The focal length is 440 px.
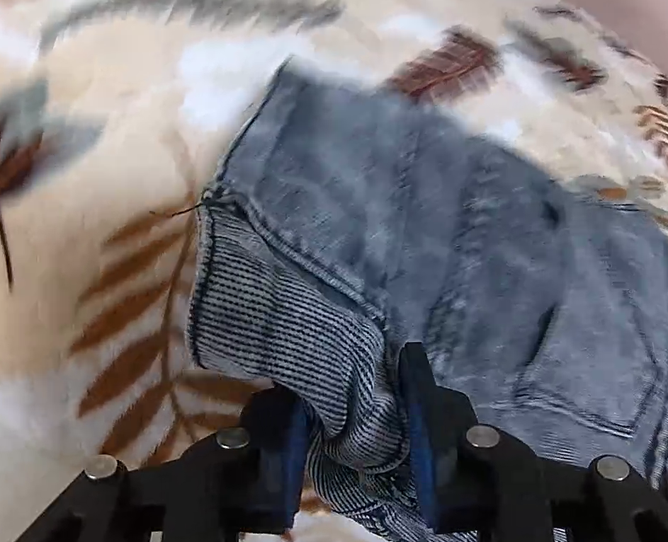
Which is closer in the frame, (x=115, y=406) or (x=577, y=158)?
(x=115, y=406)

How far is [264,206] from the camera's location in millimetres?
155

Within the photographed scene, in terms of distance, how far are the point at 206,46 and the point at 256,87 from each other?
4.9 cm

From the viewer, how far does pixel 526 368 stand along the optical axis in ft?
0.51

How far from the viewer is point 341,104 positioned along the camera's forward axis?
0.592ft

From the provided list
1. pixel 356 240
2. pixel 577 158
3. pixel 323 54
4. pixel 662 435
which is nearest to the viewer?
pixel 356 240

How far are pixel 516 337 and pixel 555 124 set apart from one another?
248 mm

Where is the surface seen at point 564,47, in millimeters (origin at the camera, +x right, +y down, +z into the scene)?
(270, -260, 407)

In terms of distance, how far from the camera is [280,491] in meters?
0.07

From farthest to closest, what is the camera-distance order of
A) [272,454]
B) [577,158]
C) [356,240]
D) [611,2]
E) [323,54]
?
1. [611,2]
2. [577,158]
3. [323,54]
4. [356,240]
5. [272,454]

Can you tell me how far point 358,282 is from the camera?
5.69 inches

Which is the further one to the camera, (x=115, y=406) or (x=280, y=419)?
(x=115, y=406)

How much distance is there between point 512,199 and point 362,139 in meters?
0.07

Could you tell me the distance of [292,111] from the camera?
0.579 feet

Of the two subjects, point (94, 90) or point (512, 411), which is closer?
point (512, 411)

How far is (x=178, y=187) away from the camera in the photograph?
19.2 cm

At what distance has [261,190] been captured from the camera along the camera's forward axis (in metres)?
0.16

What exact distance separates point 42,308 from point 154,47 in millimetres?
169

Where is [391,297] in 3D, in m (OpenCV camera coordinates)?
(0.019, 0.009, 0.147)

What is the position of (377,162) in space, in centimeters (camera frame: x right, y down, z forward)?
(1.7, -4.3, 16.7)

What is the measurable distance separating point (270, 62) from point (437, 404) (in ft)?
0.76

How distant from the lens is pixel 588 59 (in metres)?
0.41

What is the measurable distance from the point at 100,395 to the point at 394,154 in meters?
0.16
